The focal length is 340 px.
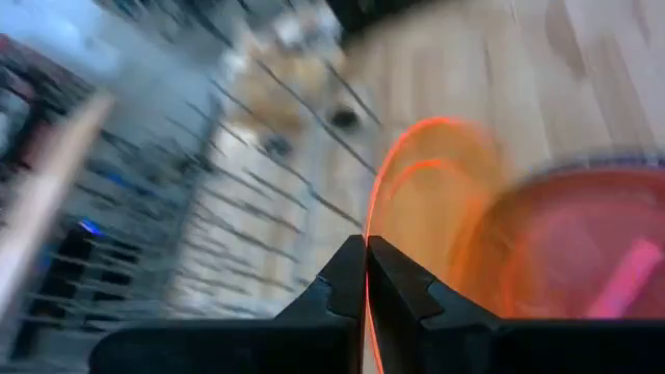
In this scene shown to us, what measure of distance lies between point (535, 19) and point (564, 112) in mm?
136

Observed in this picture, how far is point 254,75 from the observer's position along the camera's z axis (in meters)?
0.55

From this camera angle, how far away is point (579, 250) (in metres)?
0.23

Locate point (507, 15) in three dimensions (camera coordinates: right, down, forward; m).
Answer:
(0.209, -0.213, 0.404)

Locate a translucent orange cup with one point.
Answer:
[417,145]

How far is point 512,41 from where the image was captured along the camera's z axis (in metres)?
0.38

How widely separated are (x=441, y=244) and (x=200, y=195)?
543mm

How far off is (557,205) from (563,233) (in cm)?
2.1

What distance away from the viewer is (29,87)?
2.32 meters

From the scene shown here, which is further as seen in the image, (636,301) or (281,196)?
(281,196)

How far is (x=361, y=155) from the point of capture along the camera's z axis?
45.0 cm

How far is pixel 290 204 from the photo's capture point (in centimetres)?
49.2

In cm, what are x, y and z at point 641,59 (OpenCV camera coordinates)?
(27.3, -11.7, 29.7)

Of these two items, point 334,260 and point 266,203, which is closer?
point 334,260

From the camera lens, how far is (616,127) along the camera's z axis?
0.29 m

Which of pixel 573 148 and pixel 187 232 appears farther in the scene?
pixel 187 232

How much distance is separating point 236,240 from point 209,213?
112mm

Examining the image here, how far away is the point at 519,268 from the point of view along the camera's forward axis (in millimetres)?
236
